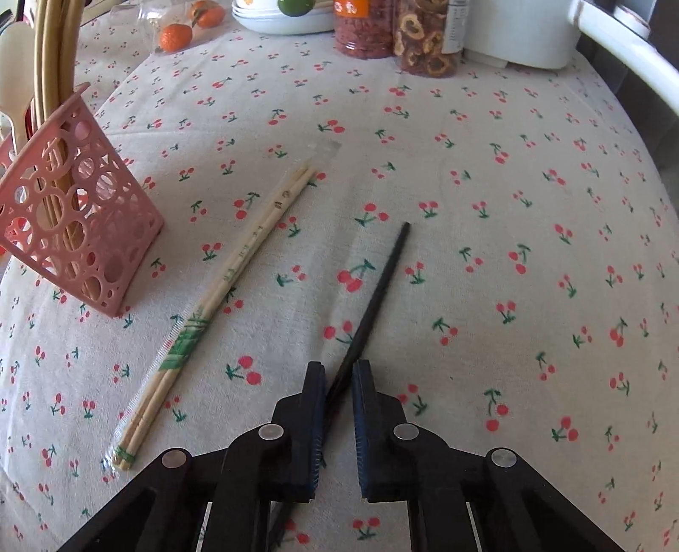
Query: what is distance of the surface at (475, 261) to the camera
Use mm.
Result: 143
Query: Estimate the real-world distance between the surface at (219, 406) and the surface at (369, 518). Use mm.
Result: 79
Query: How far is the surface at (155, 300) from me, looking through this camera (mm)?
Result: 144
